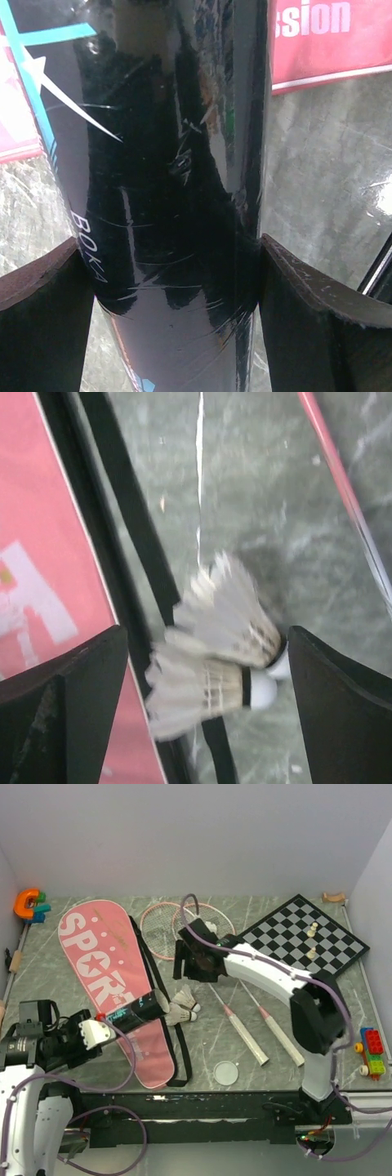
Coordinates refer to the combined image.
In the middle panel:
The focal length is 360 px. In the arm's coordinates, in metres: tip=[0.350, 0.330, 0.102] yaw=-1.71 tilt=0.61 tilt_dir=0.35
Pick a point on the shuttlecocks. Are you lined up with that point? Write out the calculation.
Shuttlecocks: at (225, 629)
Going straight down, the gripper lands at: (235, 593)
Gap right in the image ≈ -0.003 m
Gap up in the image ≈ -0.020 m
Image right, in the arm's axes = (cos(yaw), sin(yaw)) = (cos(-1.71), sin(-1.71)) = (-0.139, -0.990)
Image up, in the arm's axes = (-sin(yaw), cos(yaw)) = (0.990, -0.139)
Move = gap right · image right + gap up · image up = -0.003 · (-0.139, -0.990) + (-0.020) · (0.990, -0.139) = (-0.019, 0.006) m
Target = tip + move = (0.350, 0.330) + (-0.019, 0.006) = (0.331, 0.336) m
Distance to move = √((-0.019)² + 0.006²) = 0.01992 m
Lined up (within 0.02 m)? 0.01992 < 0.02, so yes
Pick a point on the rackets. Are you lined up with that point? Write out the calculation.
Rackets: at (370, 548)
Going straight down, the gripper lands at: (235, 593)
Gap right in the image ≈ 0.067 m
Gap up in the image ≈ 0.024 m
Image right, in the arm's axes = (cos(yaw), sin(yaw)) = (cos(-1.71), sin(-1.71)) = (-0.139, -0.990)
Image up, in the arm's axes = (-sin(yaw), cos(yaw)) = (0.990, -0.139)
Move = gap right · image right + gap up · image up = 0.067 · (-0.139, -0.990) + 0.024 · (0.990, -0.139) = (0.014, -0.070) m
Target = tip + move = (0.350, 0.330) + (0.014, -0.070) = (0.364, 0.260) m
Distance to move = √(0.014² + (-0.070)²) = 0.071 m
Lined up (within 0.02 m)? 0.071 ≥ 0.02, so no
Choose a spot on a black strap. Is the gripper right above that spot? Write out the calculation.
Black strap: at (140, 529)
Going straight down, the gripper lands at: (235, 593)
Gap right in the image ≈ -0.079 m
Gap up in the image ≈ 0.023 m
Image right, in the arm's axes = (cos(yaw), sin(yaw)) = (cos(-1.71), sin(-1.71)) = (-0.139, -0.990)
Image up, in the arm's axes = (-sin(yaw), cos(yaw)) = (0.990, -0.139)
Move = gap right · image right + gap up · image up = -0.079 · (-0.139, -0.990) + 0.023 · (0.990, -0.139) = (0.034, 0.075) m
Target = tip + move = (0.350, 0.330) + (0.034, 0.075) = (0.384, 0.405) m
Distance to move = √(0.034² + 0.075²) = 0.082 m
Lined up (within 0.02 m)? 0.082 ≥ 0.02, so no
